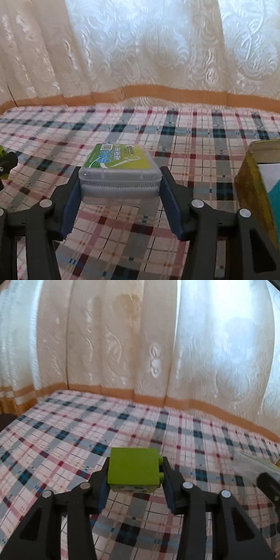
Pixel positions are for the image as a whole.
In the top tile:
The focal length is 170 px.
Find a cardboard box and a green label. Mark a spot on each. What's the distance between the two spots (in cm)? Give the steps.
Cardboard box: pixel (253, 174), depth ~ 11.3 cm
Green label: pixel (121, 157), depth ~ 12.3 cm
Difference across the image ~ 12.1 cm
Depth difference = 12.3 - 11.3 = 1.0 cm
Total distance = sqrt(difference across the image**2 + depth difference**2) = sqrt(12.1**2 + 1.0**2) = 12.1 cm
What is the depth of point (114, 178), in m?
0.100
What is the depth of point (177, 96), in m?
0.315
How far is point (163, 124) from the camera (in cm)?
27.9
